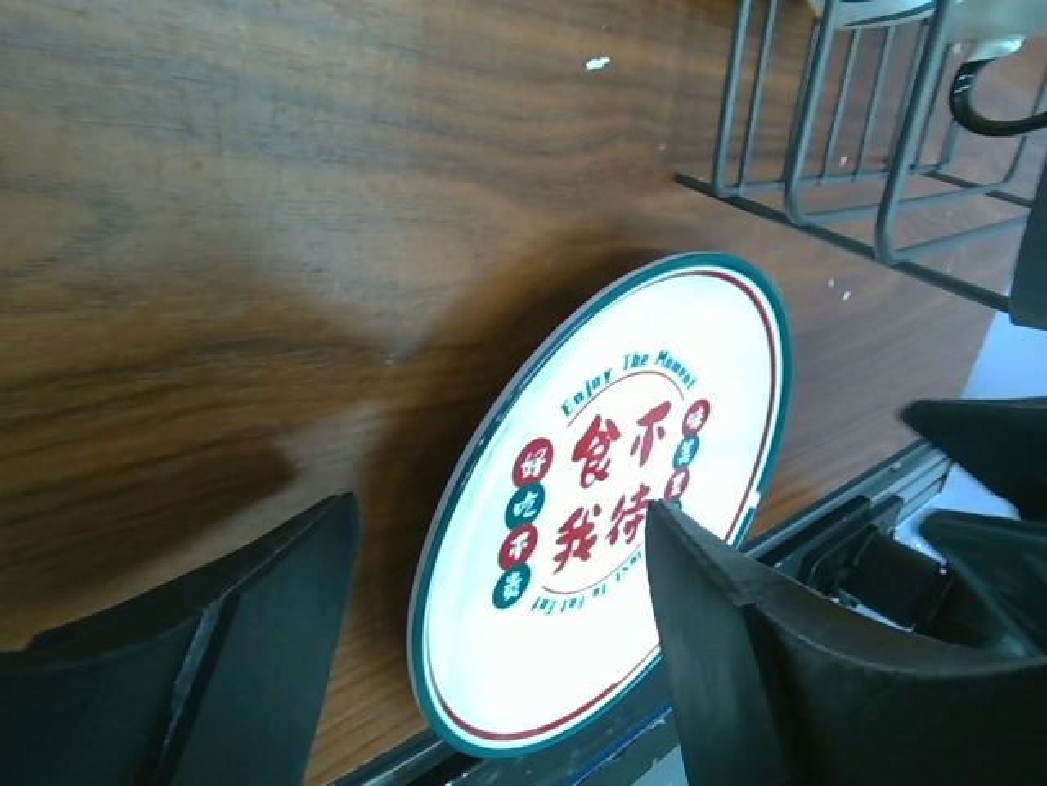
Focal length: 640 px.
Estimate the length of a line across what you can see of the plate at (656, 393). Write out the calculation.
True size ≈ 18.6 cm
Edges: (437, 730), (756, 272)
Apparent size = √((756 − 437)² + (730 − 272)²) = 558 px
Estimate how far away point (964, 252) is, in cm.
48.1
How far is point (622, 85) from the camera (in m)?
0.183
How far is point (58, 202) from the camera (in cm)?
10.6
